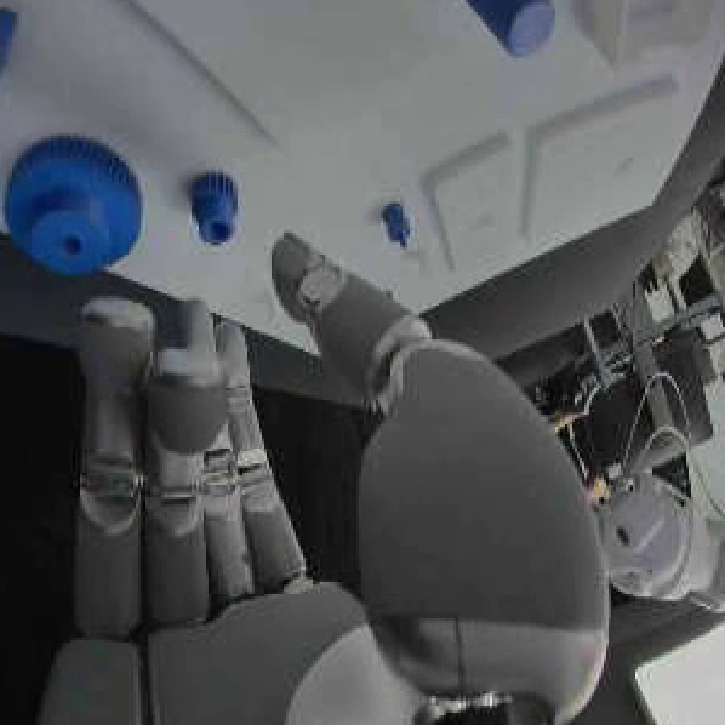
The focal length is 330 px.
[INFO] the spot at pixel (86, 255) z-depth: 10.4 cm
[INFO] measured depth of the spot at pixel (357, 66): 10.5 cm
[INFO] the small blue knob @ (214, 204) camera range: 12.0 cm
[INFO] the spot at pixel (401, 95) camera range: 12.4 cm
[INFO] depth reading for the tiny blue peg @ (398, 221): 18.5 cm
